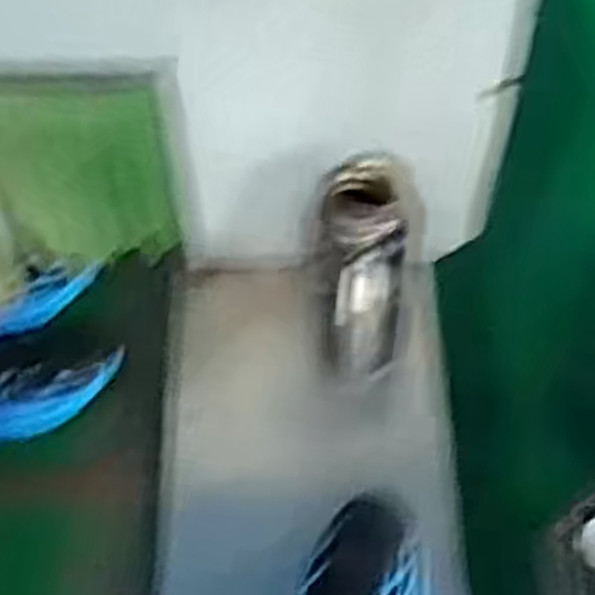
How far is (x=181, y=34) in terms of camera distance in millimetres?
734

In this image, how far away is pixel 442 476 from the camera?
0.84 meters

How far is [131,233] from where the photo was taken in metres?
0.93

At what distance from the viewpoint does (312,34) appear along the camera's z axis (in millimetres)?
732

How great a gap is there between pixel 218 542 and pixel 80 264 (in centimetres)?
29.9

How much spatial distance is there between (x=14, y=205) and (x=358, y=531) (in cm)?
41.6

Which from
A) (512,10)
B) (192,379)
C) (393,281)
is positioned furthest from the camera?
(192,379)

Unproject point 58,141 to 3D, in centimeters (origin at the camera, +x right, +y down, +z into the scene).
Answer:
(-20.3, -13.4, 83.9)

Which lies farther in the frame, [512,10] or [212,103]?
[212,103]

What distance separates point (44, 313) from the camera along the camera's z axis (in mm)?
913

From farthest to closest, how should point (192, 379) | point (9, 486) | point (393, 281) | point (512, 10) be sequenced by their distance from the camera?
point (9, 486) → point (192, 379) → point (393, 281) → point (512, 10)

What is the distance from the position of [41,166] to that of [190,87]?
16.6cm

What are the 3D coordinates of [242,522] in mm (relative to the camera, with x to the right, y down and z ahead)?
(-45, 185, 811)

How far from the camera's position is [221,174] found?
861mm

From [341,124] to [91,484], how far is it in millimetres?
448

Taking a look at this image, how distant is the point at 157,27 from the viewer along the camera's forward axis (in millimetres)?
726

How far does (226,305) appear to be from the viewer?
930 mm

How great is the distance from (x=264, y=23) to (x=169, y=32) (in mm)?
72

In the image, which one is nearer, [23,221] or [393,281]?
[393,281]

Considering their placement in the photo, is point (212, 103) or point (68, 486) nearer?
point (212, 103)

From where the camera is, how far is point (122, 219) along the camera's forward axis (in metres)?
0.92

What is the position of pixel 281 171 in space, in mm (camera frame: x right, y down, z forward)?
(-14, -112, 859)

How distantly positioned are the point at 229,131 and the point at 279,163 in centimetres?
5.7
